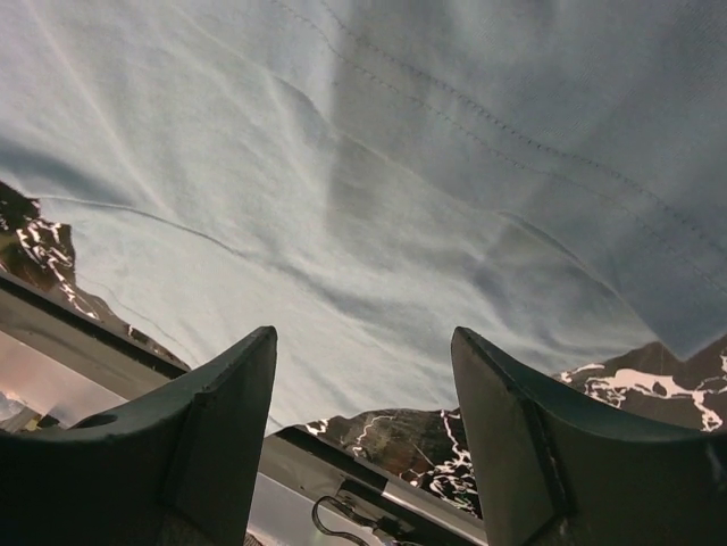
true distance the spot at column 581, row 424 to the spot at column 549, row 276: 9 centimetres.
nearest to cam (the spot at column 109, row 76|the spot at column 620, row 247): The spot at column 620, row 247.
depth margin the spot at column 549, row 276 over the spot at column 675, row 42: 5 centimetres.
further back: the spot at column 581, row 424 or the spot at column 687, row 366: The spot at column 687, row 366.
